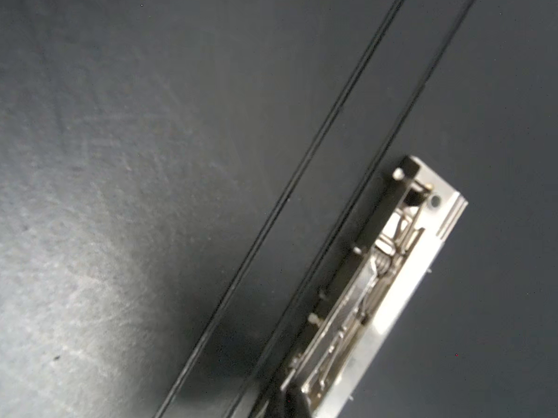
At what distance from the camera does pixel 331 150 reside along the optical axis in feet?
0.31

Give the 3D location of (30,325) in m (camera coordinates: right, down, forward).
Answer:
(-0.063, 0.028, 0.081)

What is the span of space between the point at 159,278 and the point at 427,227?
0.08 metres

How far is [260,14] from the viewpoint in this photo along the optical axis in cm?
8.4

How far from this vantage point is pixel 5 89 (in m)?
0.07

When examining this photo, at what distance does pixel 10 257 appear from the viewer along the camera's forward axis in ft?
0.25

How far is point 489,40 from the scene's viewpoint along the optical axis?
10.2 cm

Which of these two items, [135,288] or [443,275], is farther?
[443,275]

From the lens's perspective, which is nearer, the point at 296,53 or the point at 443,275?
the point at 296,53

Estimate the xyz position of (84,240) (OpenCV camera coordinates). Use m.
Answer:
(-0.049, 0.008, 0.081)

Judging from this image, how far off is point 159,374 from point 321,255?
2.28 inches

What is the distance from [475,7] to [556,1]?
0.03m

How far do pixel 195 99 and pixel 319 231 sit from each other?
0.05 m

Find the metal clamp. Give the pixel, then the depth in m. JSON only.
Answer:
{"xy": [381, 285], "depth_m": 0.101}

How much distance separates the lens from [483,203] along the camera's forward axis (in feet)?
0.37

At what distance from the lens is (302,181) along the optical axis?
93mm

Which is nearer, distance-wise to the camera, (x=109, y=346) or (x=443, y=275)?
(x=109, y=346)

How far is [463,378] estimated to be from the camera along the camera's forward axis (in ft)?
0.40
